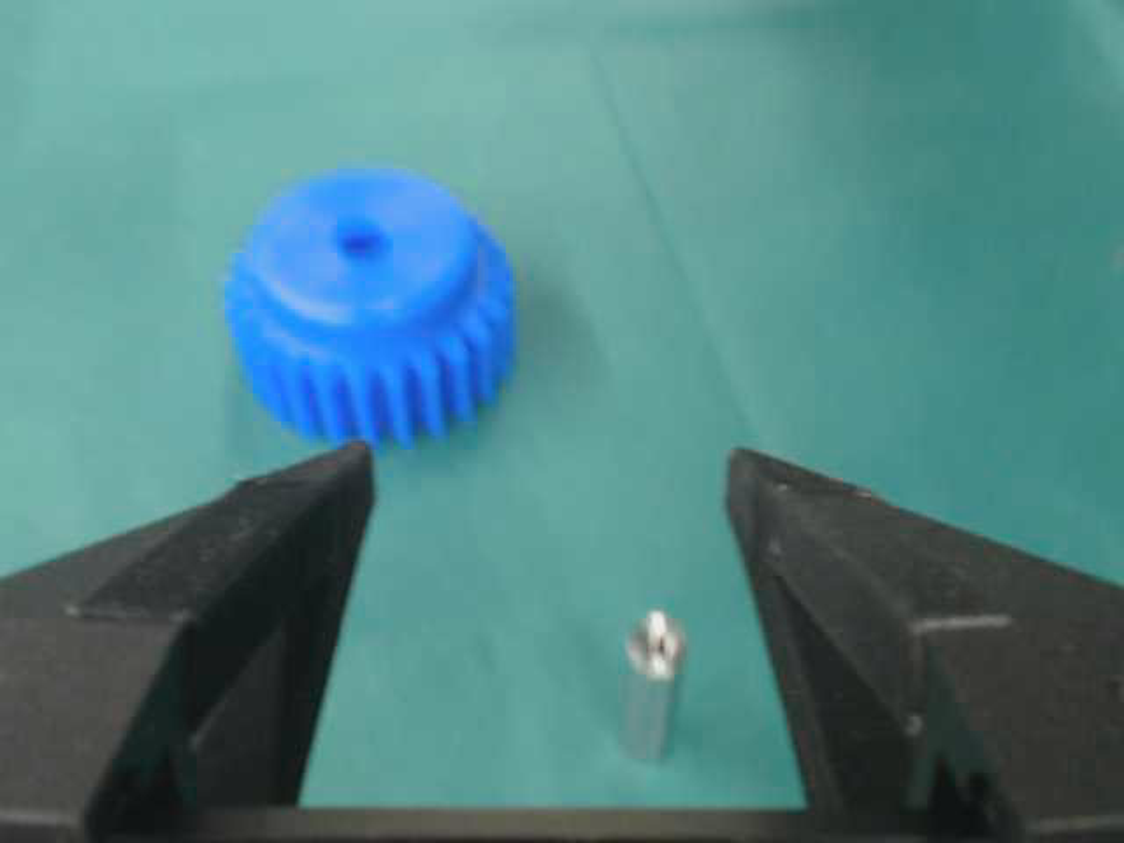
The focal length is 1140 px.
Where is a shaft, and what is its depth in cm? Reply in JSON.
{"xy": [650, 687], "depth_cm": 23.0}
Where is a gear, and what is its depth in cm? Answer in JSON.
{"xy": [371, 304], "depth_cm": 29.4}
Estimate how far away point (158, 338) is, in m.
0.348
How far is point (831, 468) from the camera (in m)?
0.314
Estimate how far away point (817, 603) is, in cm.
12.3
